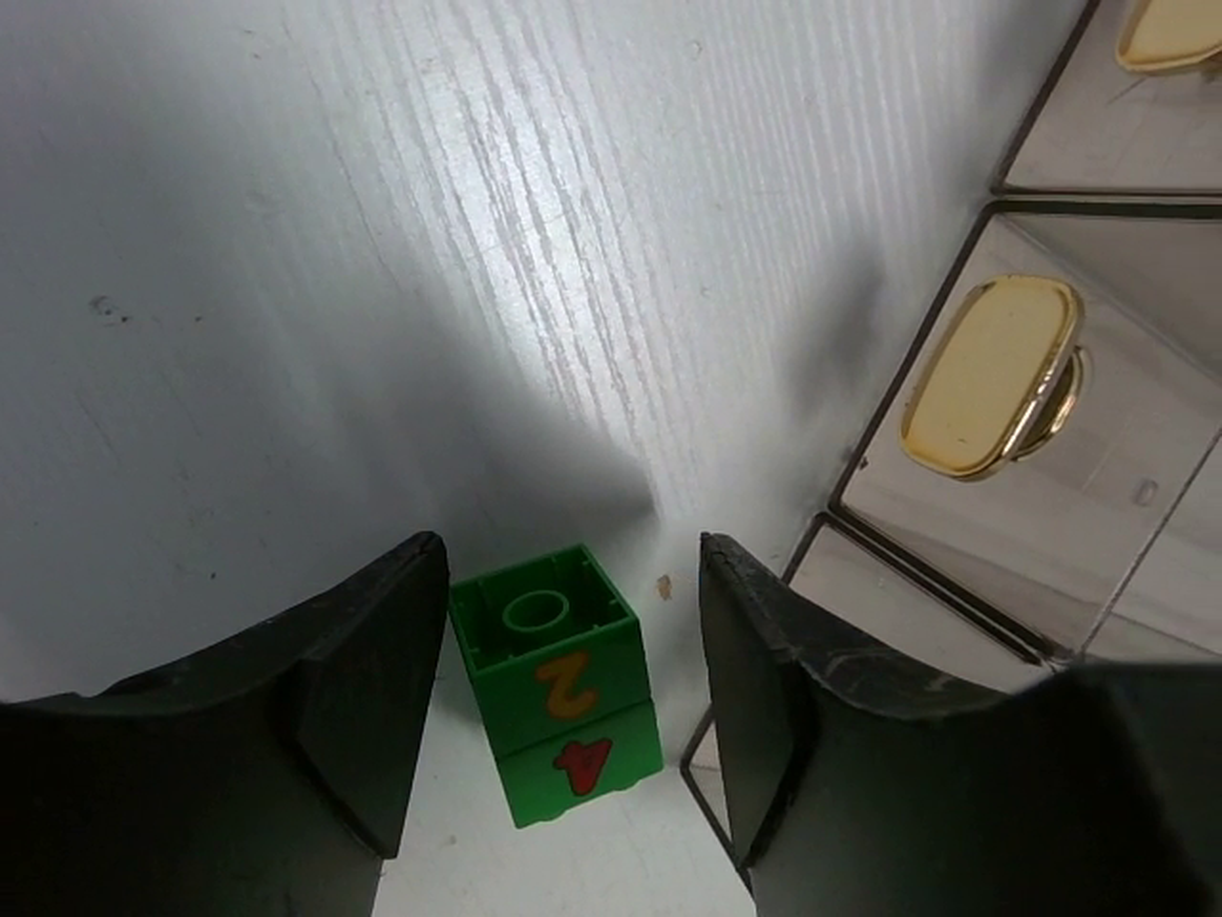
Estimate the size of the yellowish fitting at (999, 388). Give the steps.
Physical size ≈ 3.8 cm
Endpoints: (955, 477), (1053, 280)
Size in the image = √((1053 - 955)² + (477 - 280)²) = 220 px
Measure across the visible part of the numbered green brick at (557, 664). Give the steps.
Physical size ≈ 3.3 cm
Endpoints: (527, 564), (577, 726)
Size in the image = √((577 - 527)² + (726 - 564)²) = 170 px
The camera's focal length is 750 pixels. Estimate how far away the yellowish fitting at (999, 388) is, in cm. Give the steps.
Distance = focal length × physical size / size in the image = 750 × 3.8 / 220 = 13.0 cm
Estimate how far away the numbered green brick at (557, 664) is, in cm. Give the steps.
Distance = focal length × physical size / size in the image = 750 × 3.3 / 170 = 14.6 cm
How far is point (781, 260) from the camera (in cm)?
15.5
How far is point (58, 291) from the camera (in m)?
0.115
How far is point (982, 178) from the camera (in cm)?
16.4
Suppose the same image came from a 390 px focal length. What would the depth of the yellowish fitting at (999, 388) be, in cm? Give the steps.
Distance = focal length × physical size / size in the image = 390 × 3.8 / 220 = 6.7 cm
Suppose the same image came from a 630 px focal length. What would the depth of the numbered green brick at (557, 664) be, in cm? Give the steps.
Distance = focal length × physical size / size in the image = 630 × 3.3 / 170 = 12.2 cm
